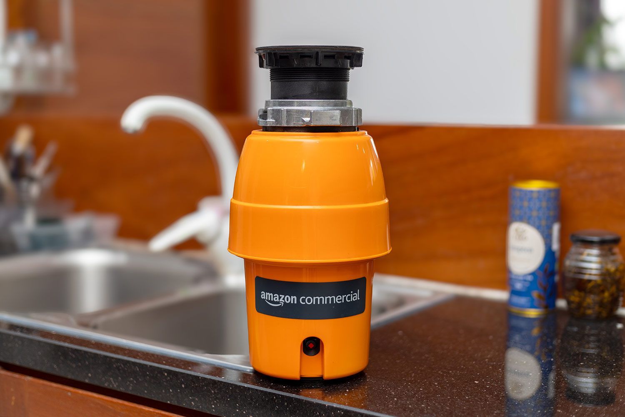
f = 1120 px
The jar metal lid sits 1.54 m from the camera.
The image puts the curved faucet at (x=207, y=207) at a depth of 1.88 m.
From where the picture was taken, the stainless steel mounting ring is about 1.25 m away.
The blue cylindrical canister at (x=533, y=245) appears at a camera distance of 1.59 m.
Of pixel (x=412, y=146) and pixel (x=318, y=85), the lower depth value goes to pixel (x=318, y=85).
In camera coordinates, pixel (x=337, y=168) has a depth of 1.24 m.
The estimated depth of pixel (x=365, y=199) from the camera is 1.26 m.
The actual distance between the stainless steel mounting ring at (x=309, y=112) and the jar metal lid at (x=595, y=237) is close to 0.51 m.
